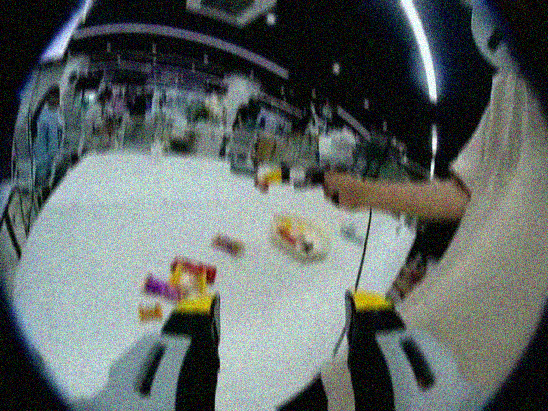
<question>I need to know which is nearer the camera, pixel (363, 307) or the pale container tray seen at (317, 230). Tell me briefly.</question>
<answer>pixel (363, 307)</answer>
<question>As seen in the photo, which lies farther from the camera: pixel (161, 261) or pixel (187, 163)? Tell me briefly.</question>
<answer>Farther: pixel (187, 163)</answer>
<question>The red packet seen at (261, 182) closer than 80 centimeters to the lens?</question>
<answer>Yes</answer>
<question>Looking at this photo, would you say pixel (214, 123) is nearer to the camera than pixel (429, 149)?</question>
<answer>Yes</answer>
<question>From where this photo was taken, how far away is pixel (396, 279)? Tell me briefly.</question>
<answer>It's about 58.6 centimeters away.</answer>
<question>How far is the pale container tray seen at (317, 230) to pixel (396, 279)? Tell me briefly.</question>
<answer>Estimated: 39.6 centimeters.</answer>
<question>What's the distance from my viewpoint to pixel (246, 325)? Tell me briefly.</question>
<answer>26.6 centimeters, roughly.</answer>
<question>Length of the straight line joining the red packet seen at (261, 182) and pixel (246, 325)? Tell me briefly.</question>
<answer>I'd say 28.9 centimeters.</answer>
